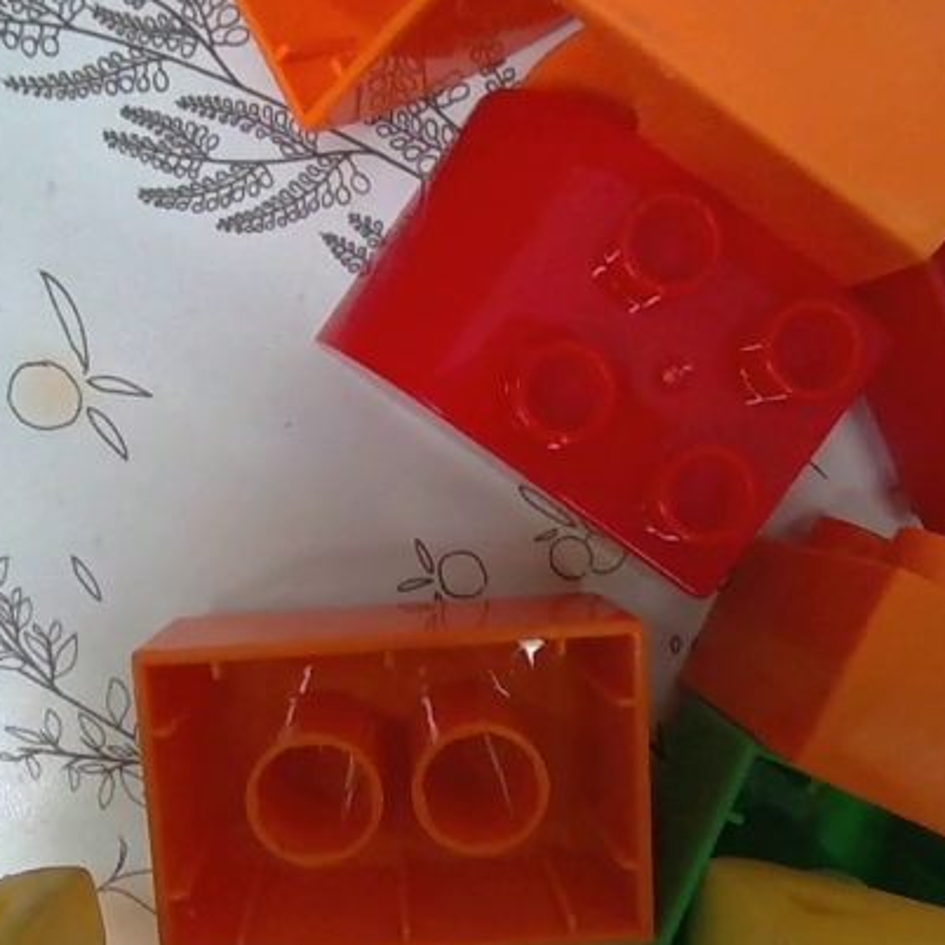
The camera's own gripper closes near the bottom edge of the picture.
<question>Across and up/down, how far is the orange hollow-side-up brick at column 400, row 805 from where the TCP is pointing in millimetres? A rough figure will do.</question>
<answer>Right 0 mm, up 8 mm</answer>
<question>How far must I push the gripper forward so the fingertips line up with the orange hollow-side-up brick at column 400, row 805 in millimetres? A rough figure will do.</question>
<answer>6 mm</answer>
